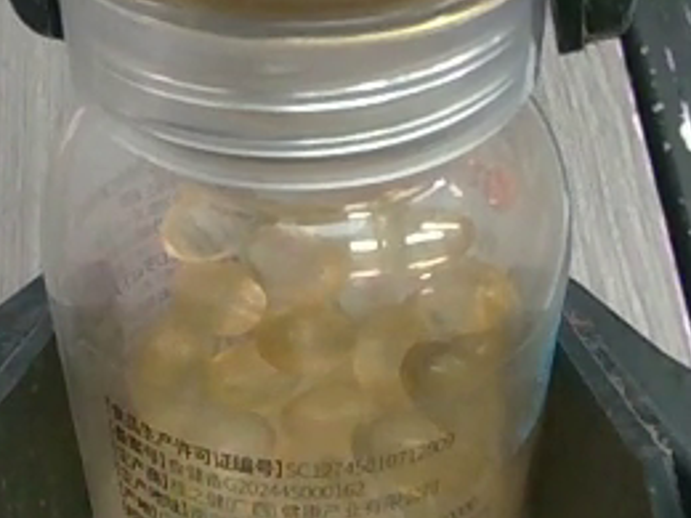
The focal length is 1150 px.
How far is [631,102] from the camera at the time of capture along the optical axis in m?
0.38

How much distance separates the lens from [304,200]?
0.09 m

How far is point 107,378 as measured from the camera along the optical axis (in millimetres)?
104

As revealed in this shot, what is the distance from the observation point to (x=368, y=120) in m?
0.08

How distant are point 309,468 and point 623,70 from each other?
314 mm

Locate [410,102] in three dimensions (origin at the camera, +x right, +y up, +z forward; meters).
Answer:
(0.005, 0.011, 0.082)

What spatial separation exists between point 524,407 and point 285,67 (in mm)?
48

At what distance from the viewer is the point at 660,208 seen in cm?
36.8

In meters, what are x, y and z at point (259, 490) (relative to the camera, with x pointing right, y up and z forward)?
(-0.008, -0.020, 0.102)

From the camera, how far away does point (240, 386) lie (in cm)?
9.6

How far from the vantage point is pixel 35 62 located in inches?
15.38

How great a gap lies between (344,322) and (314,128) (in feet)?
0.06

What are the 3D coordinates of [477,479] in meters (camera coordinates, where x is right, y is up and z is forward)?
(0.012, -0.020, 0.109)

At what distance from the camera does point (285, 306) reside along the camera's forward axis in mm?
91

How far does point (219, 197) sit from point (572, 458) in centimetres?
4.5

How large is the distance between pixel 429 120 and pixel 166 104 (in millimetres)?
19

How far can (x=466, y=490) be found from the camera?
0.11 meters
